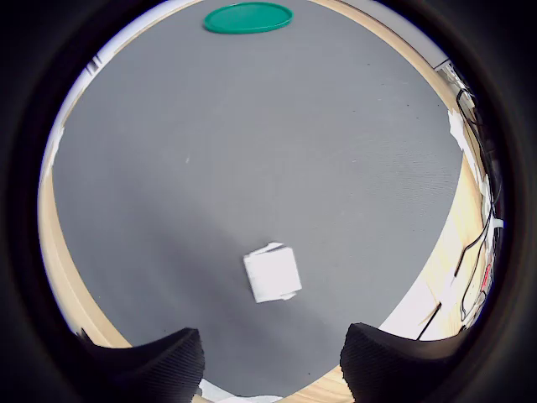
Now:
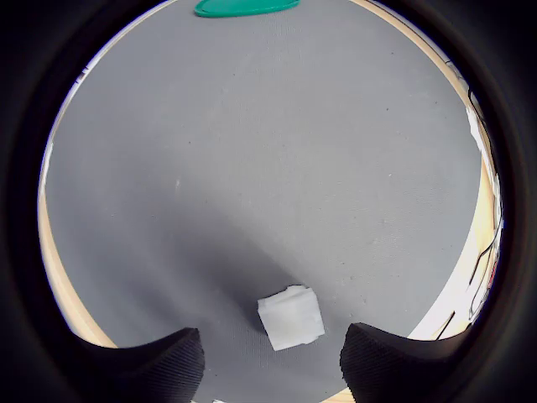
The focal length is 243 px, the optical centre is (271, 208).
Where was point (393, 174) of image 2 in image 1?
[358, 159]
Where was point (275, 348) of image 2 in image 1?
[257, 300]
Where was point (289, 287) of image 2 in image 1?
[269, 243]
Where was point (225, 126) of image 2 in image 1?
[227, 118]
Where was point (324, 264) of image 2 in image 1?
[299, 225]
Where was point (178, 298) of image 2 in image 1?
[176, 253]
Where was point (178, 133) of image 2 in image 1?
[191, 122]
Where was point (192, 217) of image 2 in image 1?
[197, 183]
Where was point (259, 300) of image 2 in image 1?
[244, 255]
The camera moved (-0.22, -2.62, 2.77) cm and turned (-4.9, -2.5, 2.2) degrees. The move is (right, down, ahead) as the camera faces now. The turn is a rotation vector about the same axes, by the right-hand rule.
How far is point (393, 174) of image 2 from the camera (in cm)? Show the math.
In image 1: (358, 159)
Lens distortion: too large to triangulate
Depth ≈ 9.7 cm
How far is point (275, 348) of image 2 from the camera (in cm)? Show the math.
In image 1: (257, 300)
Lens distortion: too large to triangulate
Depth ≈ 8.7 cm
